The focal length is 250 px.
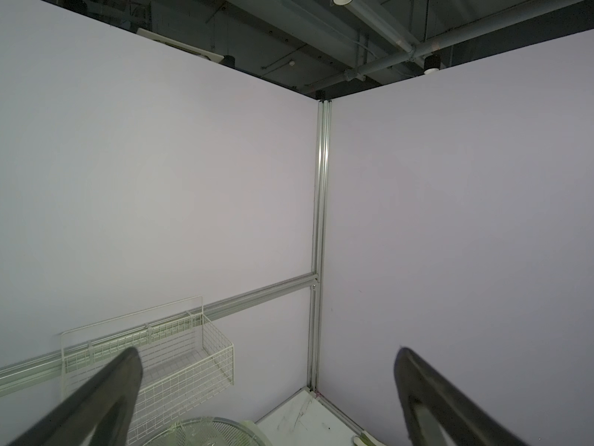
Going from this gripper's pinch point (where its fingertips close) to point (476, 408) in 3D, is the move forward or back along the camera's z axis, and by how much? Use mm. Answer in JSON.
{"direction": "back", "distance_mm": 22}

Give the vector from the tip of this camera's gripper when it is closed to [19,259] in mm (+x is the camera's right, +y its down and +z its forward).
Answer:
(-435, 6, 262)

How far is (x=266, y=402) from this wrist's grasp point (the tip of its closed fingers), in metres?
0.881

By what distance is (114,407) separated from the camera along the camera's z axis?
0.074 metres

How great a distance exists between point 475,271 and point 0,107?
36.25 inches

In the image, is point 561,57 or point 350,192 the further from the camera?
point 350,192

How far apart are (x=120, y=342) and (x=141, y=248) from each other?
178mm

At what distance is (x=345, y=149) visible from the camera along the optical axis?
80.8cm

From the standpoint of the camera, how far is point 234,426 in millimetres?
445

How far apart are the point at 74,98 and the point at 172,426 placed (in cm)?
55.8

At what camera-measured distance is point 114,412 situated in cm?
7.5

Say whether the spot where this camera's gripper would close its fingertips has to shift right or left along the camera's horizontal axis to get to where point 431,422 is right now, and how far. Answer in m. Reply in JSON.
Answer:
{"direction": "right", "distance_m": 0.054}

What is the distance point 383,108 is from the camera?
0.717 m

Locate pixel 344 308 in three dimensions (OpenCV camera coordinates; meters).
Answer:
(0.152, 0.266, 0.862)

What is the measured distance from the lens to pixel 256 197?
0.682 metres

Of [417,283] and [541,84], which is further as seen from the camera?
[417,283]

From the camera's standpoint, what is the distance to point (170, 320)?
1.777 feet

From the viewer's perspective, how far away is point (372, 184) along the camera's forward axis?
75.6 centimetres

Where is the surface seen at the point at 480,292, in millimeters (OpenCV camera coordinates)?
(402, 144, 607)

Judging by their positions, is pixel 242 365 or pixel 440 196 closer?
pixel 440 196

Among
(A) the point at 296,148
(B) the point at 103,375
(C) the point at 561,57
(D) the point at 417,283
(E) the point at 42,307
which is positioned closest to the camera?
(B) the point at 103,375

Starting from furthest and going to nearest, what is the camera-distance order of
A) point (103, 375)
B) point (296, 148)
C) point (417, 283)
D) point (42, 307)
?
point (296, 148) > point (417, 283) > point (42, 307) > point (103, 375)

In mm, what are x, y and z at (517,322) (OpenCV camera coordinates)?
(448, 189, 570)

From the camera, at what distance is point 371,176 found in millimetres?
756

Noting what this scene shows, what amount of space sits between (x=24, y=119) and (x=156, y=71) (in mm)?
233

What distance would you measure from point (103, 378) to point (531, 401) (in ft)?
2.568

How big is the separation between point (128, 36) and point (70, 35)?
91 mm
